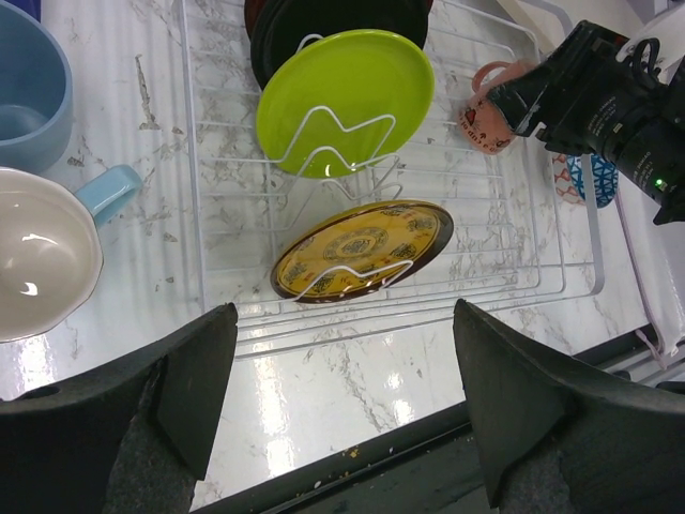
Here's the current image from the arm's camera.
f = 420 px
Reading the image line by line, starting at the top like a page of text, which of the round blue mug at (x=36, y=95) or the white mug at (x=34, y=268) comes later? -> The white mug
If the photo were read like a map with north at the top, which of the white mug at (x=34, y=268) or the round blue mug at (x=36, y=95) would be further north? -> The round blue mug
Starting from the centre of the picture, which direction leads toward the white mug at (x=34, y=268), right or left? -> Left
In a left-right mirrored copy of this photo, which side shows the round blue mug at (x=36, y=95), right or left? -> Right
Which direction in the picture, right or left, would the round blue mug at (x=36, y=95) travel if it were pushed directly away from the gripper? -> Left
